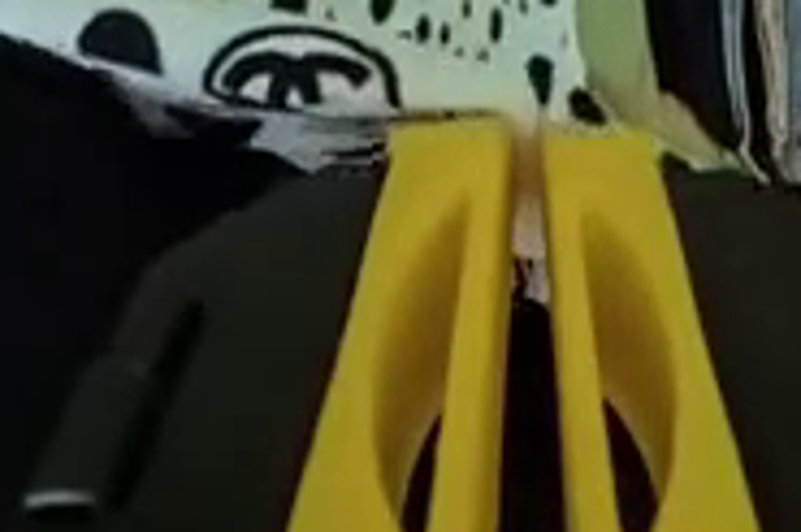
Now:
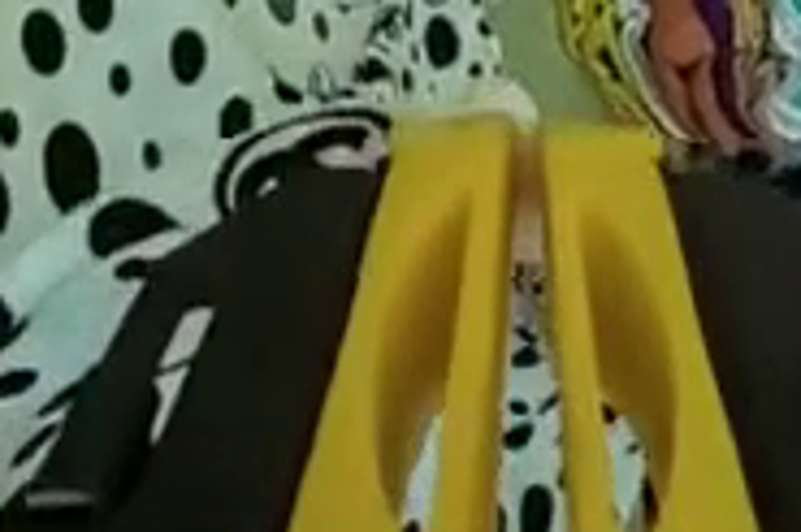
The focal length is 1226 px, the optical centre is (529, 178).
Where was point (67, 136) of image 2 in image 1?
out of view
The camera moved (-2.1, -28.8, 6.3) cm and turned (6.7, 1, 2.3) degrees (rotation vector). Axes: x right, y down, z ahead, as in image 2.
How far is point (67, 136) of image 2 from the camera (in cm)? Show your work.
In image 1: out of view, so can't triangulate
Depth by eye ~ 36.2 cm
